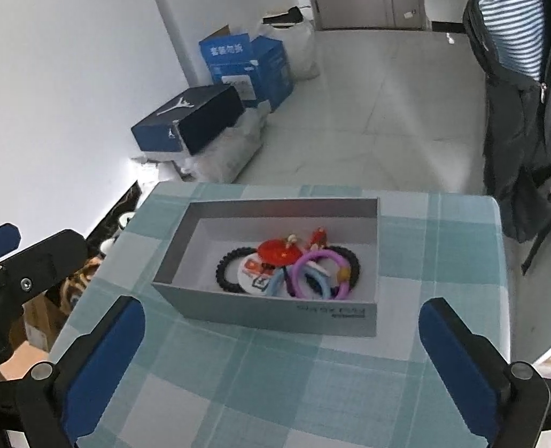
### Would you say the point at column 282, row 14 is behind the point at column 244, row 28, depth-wise, from the camera's view? True or false?
false

### Distance, the point at column 244, row 28 to the point at column 294, row 137? Tell me briefly.
roughly 0.85 m

### How far is it from the point at column 342, row 67 over to the point at column 465, row 74? Tell me briefly.
Somewhere around 0.67 m.

### is the point at column 465, row 74 further away than 0.6 m from cam
True or false?
true

